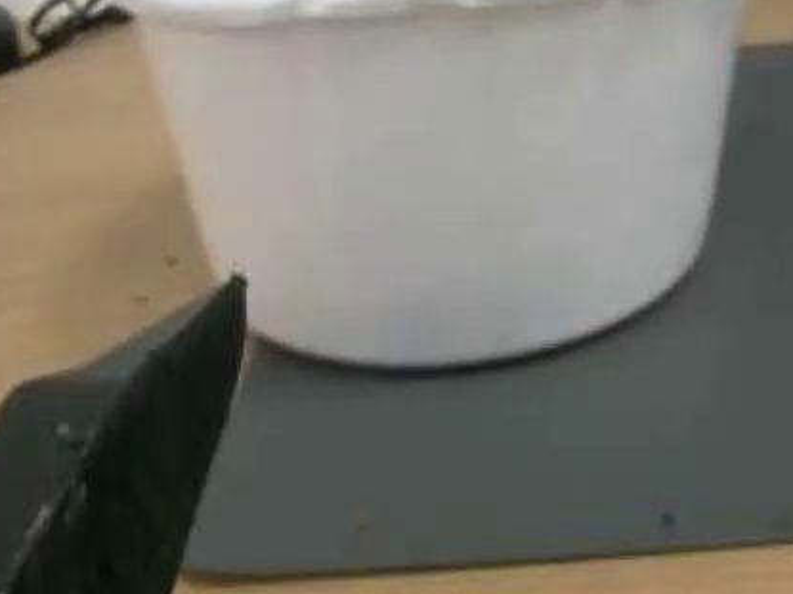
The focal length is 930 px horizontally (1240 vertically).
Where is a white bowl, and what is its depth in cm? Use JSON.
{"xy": [442, 92], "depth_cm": 24.6}
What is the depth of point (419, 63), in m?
0.241
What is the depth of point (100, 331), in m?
0.334
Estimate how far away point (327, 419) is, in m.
0.275
